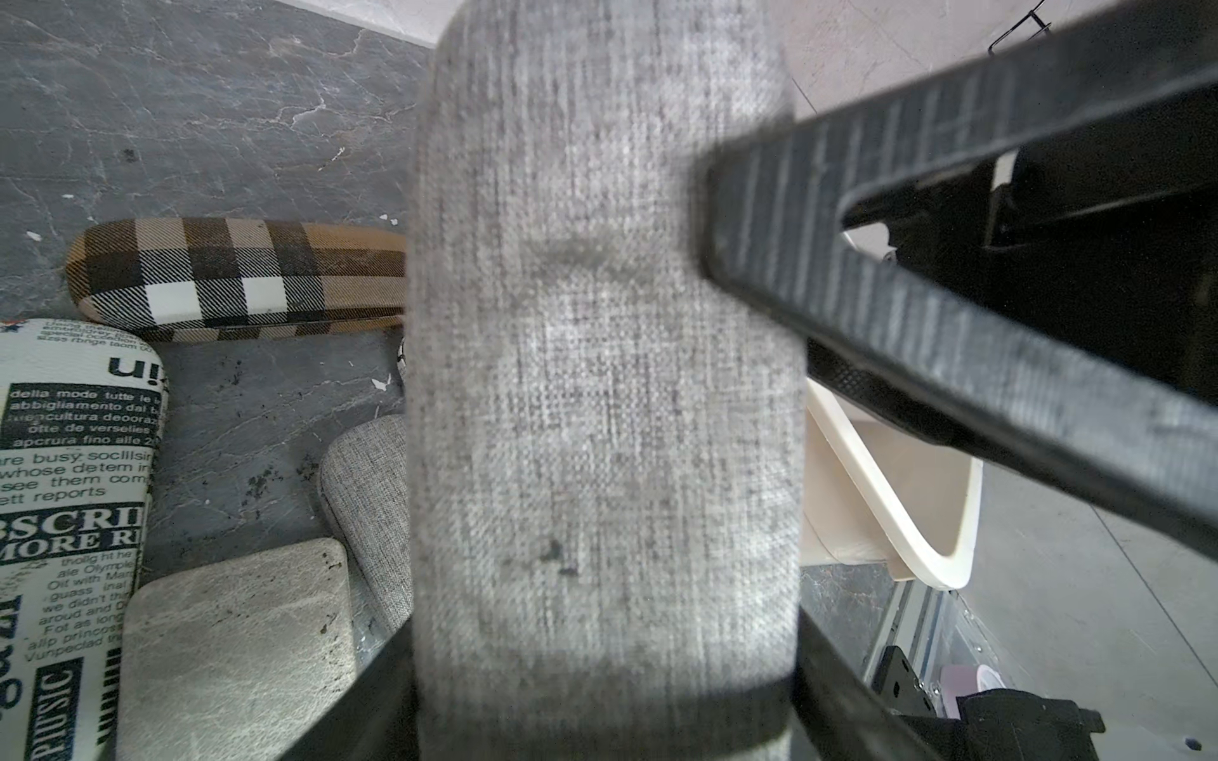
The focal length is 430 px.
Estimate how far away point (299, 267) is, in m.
0.229
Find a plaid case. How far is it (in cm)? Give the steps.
Location: (196, 278)
Endpoints: (235, 219), (235, 338)
Apparent size = 338 - 219 = 119 px
Physical size ≈ 6.0 cm
Depth = focal length · physical size / apparent size = 430 · 6.0 / 119 = 21.7 cm
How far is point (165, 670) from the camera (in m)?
0.147
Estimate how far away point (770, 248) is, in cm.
5.2
